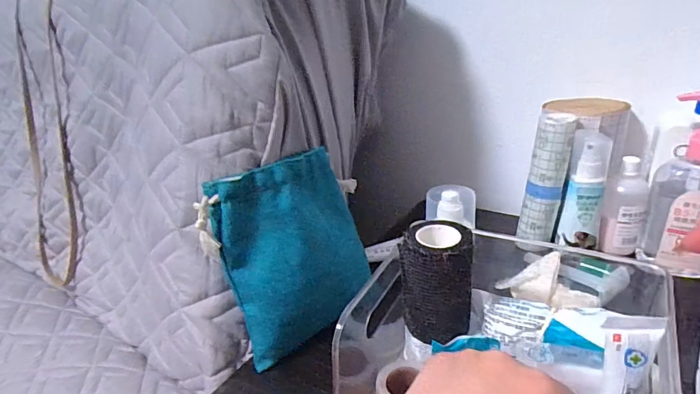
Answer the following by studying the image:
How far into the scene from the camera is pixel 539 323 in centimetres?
27.8

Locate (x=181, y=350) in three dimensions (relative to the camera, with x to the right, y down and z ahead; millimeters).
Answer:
(-165, 150, 414)

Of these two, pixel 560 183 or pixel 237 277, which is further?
pixel 560 183

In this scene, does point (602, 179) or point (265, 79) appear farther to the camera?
point (602, 179)

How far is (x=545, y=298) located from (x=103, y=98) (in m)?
0.548

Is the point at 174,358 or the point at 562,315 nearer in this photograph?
the point at 562,315

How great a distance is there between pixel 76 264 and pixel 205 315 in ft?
1.279

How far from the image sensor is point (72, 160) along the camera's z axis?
60.6cm

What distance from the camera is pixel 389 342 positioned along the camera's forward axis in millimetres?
334

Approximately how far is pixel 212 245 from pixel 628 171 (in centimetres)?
41.2

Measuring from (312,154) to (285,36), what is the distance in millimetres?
109

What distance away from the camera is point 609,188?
442 mm

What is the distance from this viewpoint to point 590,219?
44.1 centimetres

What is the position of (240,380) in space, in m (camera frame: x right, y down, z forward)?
(-0.093, 0.156, 0.361)

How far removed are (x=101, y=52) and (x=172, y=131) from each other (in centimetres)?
22.3

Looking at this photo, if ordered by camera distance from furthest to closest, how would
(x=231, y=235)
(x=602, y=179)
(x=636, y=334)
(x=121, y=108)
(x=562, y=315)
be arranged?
1. (x=121, y=108)
2. (x=602, y=179)
3. (x=231, y=235)
4. (x=562, y=315)
5. (x=636, y=334)

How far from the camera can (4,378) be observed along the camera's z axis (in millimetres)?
523

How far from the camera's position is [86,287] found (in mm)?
634

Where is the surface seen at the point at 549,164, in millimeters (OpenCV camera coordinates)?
(203, -33, 432)

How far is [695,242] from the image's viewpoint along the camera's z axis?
177mm

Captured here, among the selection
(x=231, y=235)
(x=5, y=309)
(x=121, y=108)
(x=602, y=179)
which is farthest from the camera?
(x=5, y=309)

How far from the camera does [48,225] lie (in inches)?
26.78

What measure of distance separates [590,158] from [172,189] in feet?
1.329
